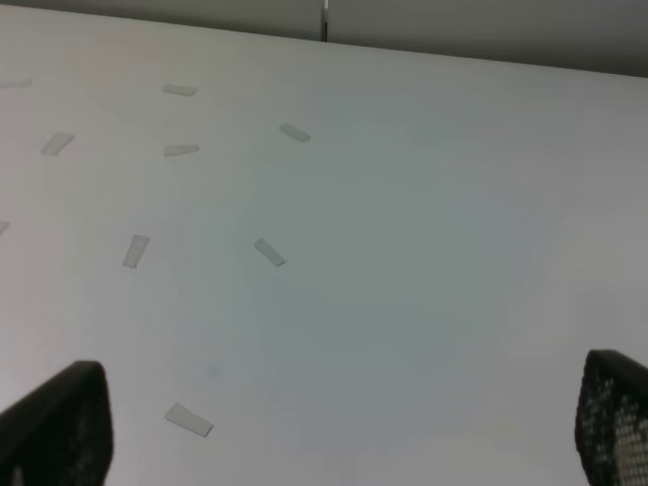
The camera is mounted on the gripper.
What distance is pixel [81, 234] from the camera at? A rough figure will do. 45cm
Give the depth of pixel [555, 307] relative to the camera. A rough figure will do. 42cm
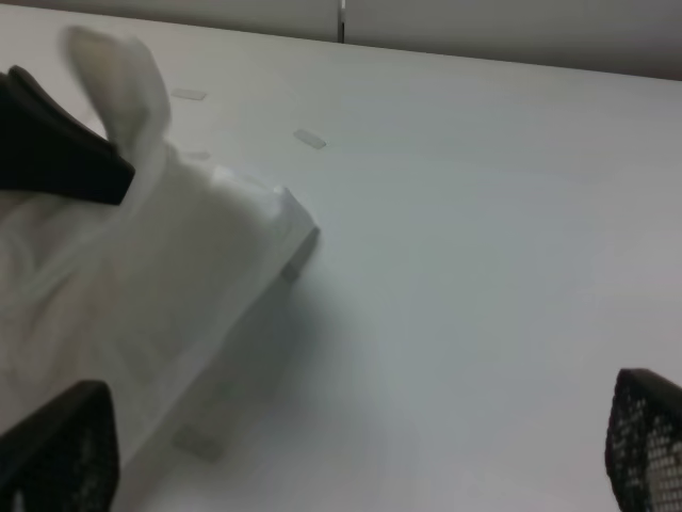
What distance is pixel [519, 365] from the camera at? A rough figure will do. 39cm
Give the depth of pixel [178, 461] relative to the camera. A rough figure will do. 34cm
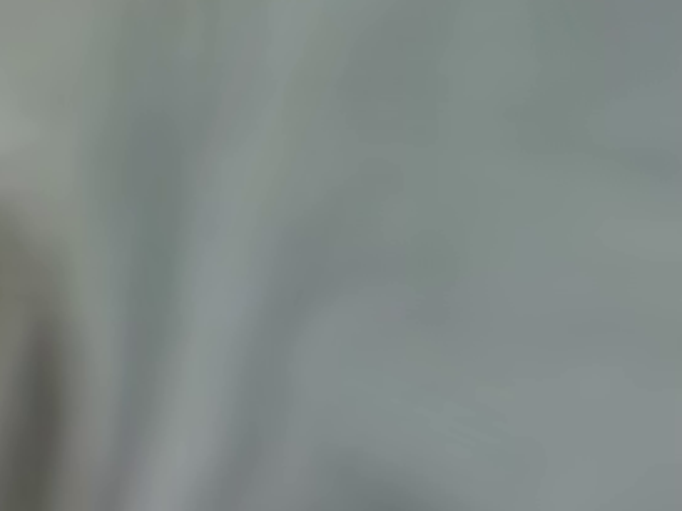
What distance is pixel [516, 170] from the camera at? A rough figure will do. 19cm
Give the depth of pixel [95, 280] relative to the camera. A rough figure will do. 19cm
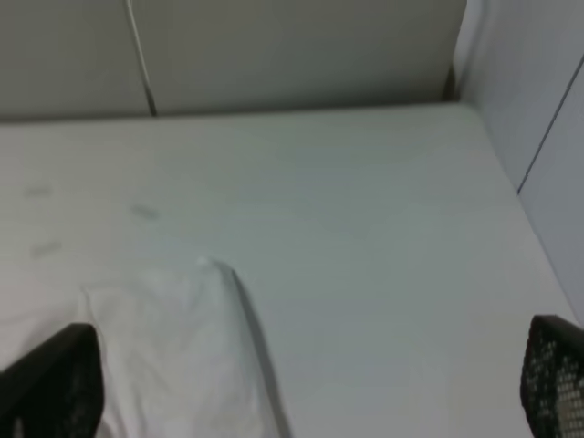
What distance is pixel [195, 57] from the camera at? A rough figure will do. 65cm
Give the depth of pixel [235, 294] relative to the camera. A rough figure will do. 51cm
